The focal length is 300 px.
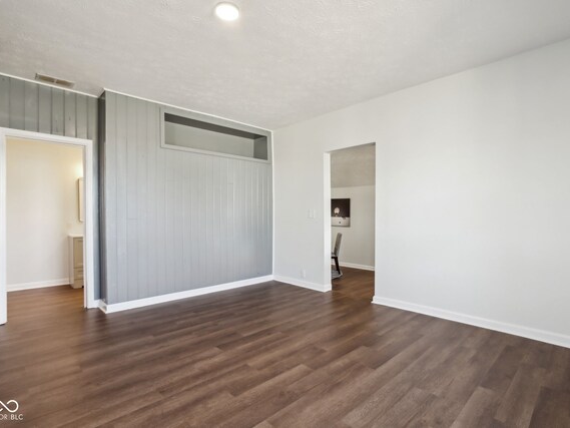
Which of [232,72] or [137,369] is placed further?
[232,72]

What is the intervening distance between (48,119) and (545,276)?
5754 mm

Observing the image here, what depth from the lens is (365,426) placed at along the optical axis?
5.72 ft

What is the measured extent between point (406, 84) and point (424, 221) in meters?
1.70

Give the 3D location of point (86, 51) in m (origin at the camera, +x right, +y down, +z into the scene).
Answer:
(-1.92, -1.58, 3.01)

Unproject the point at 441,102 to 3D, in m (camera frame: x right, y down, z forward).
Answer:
(1.86, -1.32, 3.49)

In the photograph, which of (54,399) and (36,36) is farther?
(36,36)

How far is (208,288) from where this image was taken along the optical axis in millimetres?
4874

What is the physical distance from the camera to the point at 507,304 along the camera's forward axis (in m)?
3.02

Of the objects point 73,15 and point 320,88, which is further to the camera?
point 320,88

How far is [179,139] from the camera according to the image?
489 centimetres

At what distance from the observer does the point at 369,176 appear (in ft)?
22.0

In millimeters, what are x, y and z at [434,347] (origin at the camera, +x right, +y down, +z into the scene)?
(1396, 1242, 2749)

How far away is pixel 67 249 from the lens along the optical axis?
5677 mm

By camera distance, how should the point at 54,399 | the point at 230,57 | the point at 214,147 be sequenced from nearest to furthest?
1. the point at 54,399
2. the point at 230,57
3. the point at 214,147

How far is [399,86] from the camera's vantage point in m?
3.73

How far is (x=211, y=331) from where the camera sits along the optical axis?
10.7 feet

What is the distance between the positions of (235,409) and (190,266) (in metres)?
2.99

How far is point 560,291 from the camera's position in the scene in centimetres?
273

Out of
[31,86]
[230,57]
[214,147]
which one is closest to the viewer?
[230,57]

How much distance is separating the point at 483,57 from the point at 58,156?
6.64 meters

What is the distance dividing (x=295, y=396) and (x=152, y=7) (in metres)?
3.05

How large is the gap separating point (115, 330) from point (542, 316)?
14.3 feet
